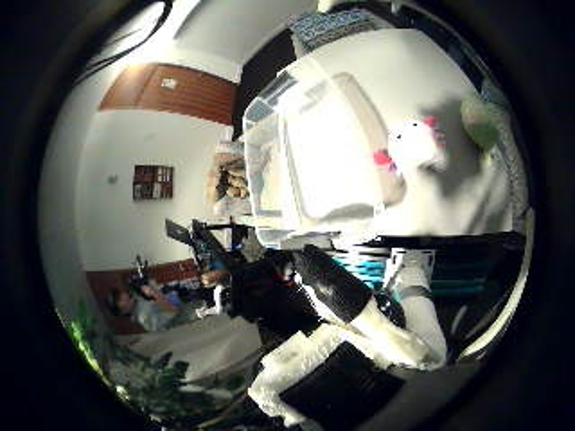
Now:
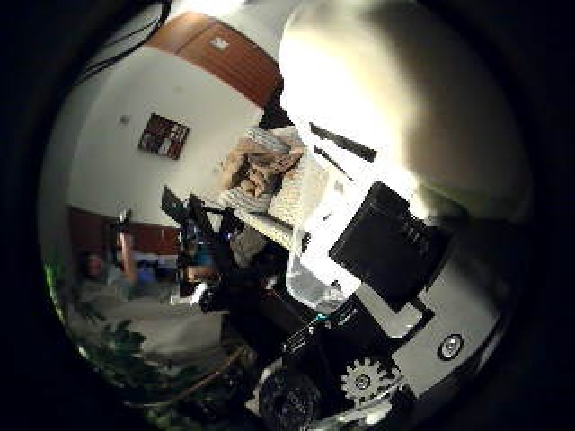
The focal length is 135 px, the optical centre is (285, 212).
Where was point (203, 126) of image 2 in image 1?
[184, 161]
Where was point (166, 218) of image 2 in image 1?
[179, 251]
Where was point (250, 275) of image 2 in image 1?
[262, 268]
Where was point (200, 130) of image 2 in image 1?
[182, 165]
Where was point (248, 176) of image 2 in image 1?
[231, 184]
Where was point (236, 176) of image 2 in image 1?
[221, 187]
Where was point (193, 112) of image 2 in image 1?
[169, 152]
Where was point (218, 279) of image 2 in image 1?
[229, 278]
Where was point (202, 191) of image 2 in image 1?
[204, 218]
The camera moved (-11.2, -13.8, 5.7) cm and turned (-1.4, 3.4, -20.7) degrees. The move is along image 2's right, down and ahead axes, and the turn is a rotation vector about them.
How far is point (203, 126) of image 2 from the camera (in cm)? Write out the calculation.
Match in image 1: (184, 161)
Lens distortion: too large to triangulate
Depth ≈ 179.7 cm
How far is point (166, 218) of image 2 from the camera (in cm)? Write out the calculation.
Match in image 1: (179, 251)
Lens distortion: too large to triangulate
Depth ≈ 175.5 cm
